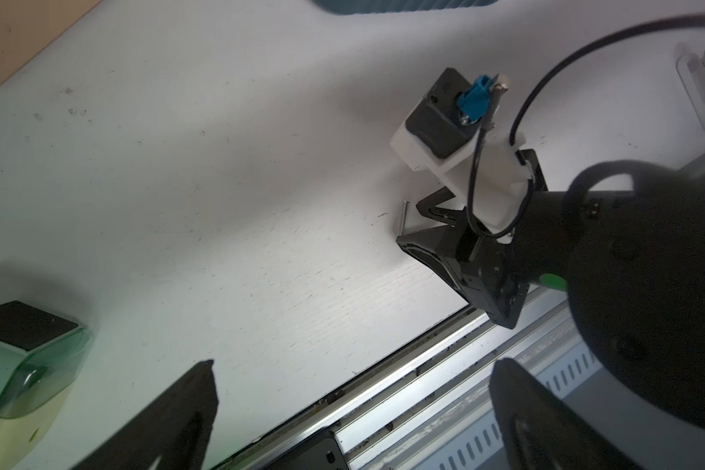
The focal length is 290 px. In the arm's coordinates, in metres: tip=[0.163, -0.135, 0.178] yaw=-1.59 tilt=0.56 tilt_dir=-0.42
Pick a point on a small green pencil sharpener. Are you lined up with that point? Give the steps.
Small green pencil sharpener: at (20, 350)
Where the gripper would land: (313, 278)
Gap right in the image ≈ -0.177 m
Gap up in the image ≈ -0.023 m
Image right, in the arm's axes = (cos(yaw), sin(yaw)) = (cos(-1.59), sin(-1.59)) = (-0.019, -1.000)
Image up, in the arm's axes = (-sin(yaw), cos(yaw)) = (1.000, -0.019)
Move = gap right · image right + gap up · image up = -0.177 · (-0.019, -1.000) + (-0.023) · (1.000, -0.019) = (-0.020, 0.177) m
Goal = tip + move = (0.163, -0.135) + (-0.020, 0.177) = (0.143, 0.042) m
Length of the move = √((-0.020)² + 0.177²) = 0.178 m
Lined up (within 0.02 m)? 0.178 ≥ 0.02, so no
